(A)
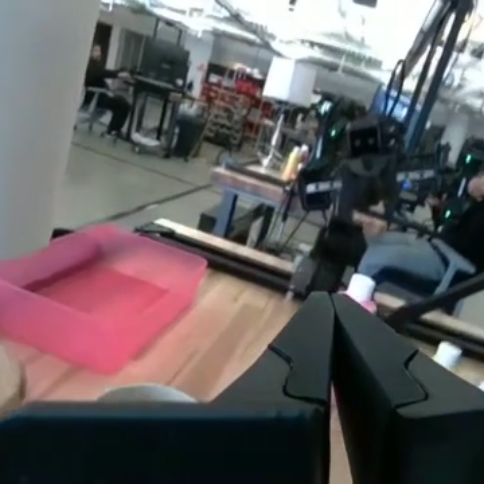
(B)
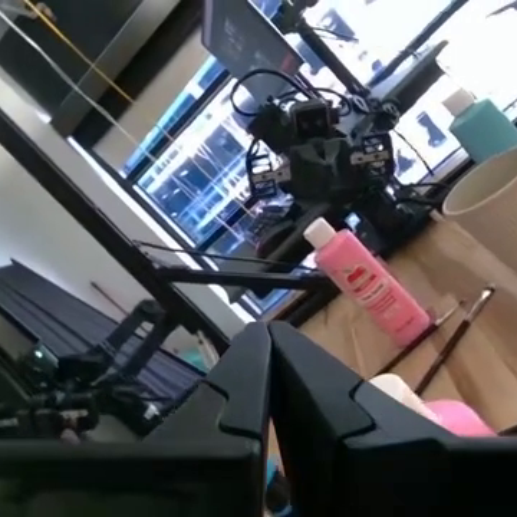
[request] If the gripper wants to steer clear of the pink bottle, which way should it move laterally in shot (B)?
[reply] left
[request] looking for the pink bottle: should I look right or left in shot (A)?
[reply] right
